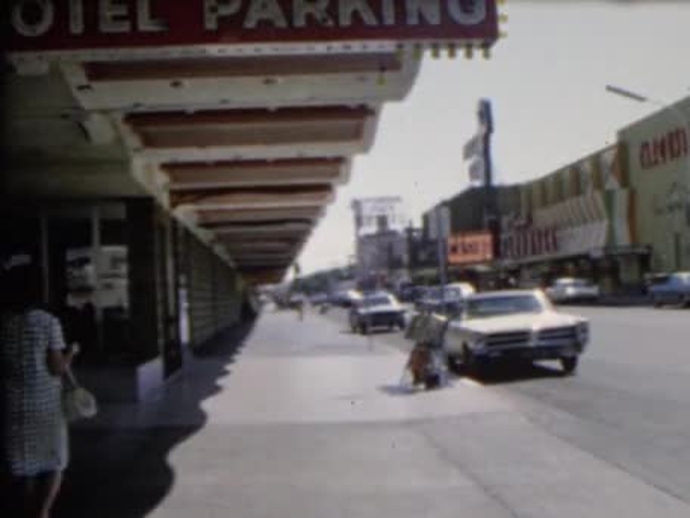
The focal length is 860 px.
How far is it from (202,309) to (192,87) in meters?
16.3

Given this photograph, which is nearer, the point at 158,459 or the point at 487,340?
the point at 158,459

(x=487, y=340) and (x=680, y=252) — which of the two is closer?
(x=487, y=340)

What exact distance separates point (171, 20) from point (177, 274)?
10306mm

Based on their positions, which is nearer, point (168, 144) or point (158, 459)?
point (158, 459)

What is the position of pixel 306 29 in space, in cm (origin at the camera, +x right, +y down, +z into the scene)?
(-30, -180, 678)

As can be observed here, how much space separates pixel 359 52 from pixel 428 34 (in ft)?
2.48

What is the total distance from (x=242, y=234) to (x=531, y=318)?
13.2m

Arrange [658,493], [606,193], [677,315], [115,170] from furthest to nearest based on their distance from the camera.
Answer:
1. [606,193]
2. [677,315]
3. [115,170]
4. [658,493]

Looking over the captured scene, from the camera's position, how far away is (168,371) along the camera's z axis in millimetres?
14393

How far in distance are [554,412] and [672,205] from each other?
37871mm

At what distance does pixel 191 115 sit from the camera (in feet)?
34.4

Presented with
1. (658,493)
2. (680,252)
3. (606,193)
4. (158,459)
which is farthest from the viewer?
(606,193)

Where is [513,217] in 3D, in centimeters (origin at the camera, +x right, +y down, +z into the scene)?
(1430, -353, 7259)

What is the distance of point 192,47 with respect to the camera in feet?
22.3

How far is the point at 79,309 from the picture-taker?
14268mm

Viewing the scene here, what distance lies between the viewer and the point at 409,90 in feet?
28.7

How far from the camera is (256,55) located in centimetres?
741

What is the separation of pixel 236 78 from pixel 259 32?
156 centimetres

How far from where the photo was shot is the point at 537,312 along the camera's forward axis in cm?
1452

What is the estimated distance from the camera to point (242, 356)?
64.8ft

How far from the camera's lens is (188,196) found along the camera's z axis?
54.0ft

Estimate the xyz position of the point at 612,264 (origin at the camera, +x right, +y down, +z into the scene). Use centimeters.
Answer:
(1707, 34, 5462)
